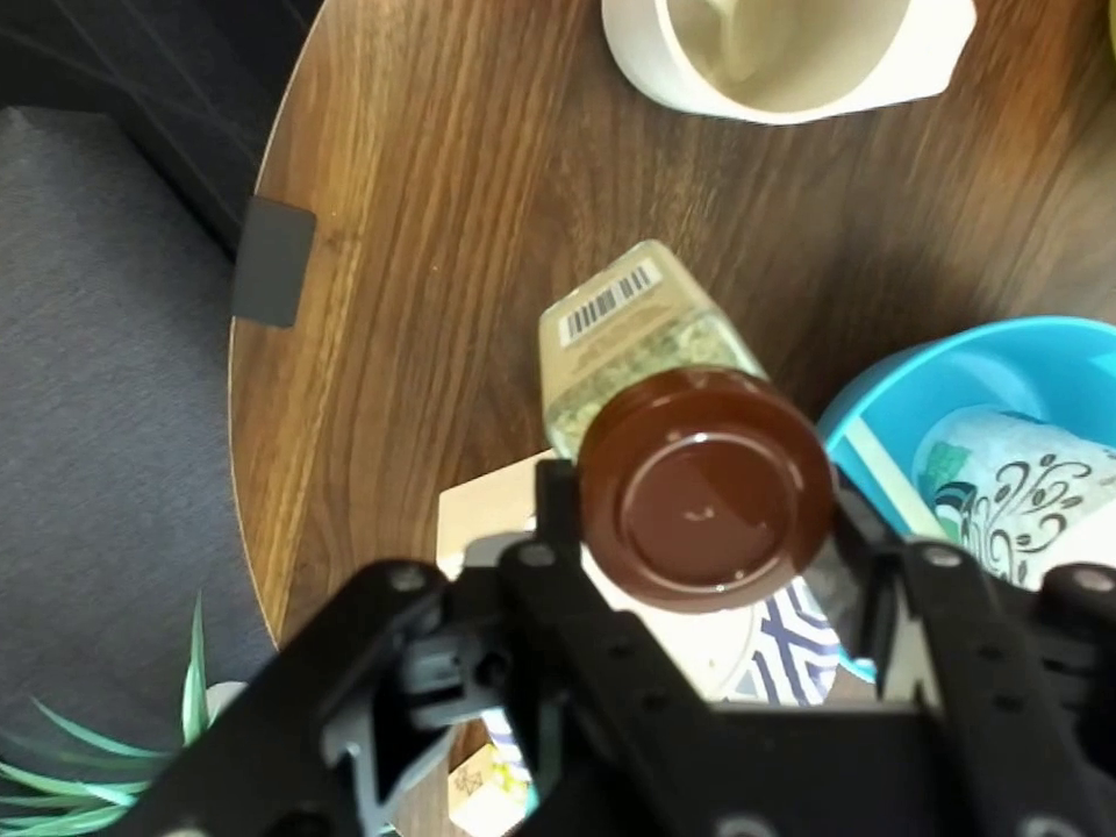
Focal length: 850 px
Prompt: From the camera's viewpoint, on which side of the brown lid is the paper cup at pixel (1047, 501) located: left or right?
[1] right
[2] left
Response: [1] right

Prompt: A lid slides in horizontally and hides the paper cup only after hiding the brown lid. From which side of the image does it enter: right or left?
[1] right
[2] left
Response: [2] left

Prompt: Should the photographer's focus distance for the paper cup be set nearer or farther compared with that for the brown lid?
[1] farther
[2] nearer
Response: [1] farther

